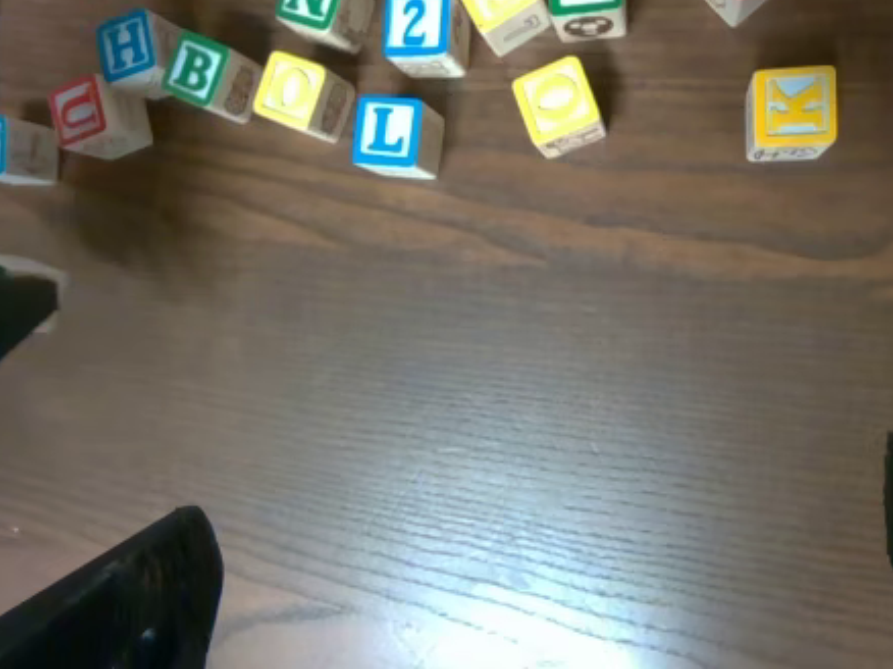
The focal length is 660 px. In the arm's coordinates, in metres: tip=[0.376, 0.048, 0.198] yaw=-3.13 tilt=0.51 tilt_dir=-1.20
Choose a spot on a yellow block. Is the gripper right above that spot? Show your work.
Yellow block: at (294, 78)
Going straight down, the gripper lands at: (621, 399)
Offset right in the picture: about -0.142 m
Offset up in the picture: about 0.143 m
Picture right, in the arm's axes = (cos(yaw), sin(yaw)) = (cos(-3.13), sin(-3.13)) = (-1.000, -0.012)
Picture up, in the arm's axes = (-sin(yaw), cos(yaw)) = (0.012, -1.000)
Move = offset right * picture right + offset up * picture up = -0.142 * (-1.000, -0.012) + 0.143 * (0.012, -1.000) = (0.144, -0.141) m
Goal = tip + move = (0.376, 0.048) + (0.144, -0.141) = (0.520, -0.093) m
Distance to move = sqrt(0.144^2 + (-0.141)^2) = 0.202 m
Lined up (within 0.02 m)? 0.202 >= 0.02, so no
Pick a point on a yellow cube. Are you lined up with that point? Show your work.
Yellow cube: at (792, 111)
Going straight down, the gripper lands at: (621, 399)
Offset right in the picture: about 0.068 m
Offset up in the picture: about 0.114 m
Picture right, in the arm's axes = (cos(yaw), sin(yaw)) = (cos(-3.13), sin(-3.13)) = (-1.000, -0.012)
Picture up, in the arm's axes = (-sin(yaw), cos(yaw)) = (0.012, -1.000)
Move = offset right * picture right + offset up * picture up = 0.068 * (-1.000, -0.012) + 0.114 * (0.012, -1.000) = (-0.067, -0.115) m
Goal = tip + move = (0.376, 0.048) + (-0.067, -0.115) = (0.309, -0.067) m
Distance to move = sqrt((-0.067)^2 + (-0.115)^2) = 0.133 m
Lined up (within 0.02 m)? 0.133 >= 0.02, so no
